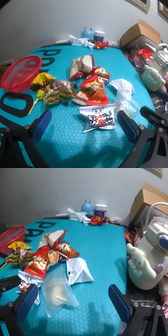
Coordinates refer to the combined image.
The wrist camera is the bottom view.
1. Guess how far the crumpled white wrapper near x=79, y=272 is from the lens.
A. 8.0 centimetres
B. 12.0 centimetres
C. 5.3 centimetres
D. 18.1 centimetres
D
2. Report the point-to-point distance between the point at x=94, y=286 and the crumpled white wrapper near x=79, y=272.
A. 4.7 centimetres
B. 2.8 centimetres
A
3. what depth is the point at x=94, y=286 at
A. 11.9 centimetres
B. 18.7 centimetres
B
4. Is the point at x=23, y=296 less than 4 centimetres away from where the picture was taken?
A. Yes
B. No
B
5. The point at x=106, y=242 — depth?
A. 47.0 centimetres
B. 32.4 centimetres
B
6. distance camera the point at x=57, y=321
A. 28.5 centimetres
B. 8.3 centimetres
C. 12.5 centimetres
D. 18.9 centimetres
C
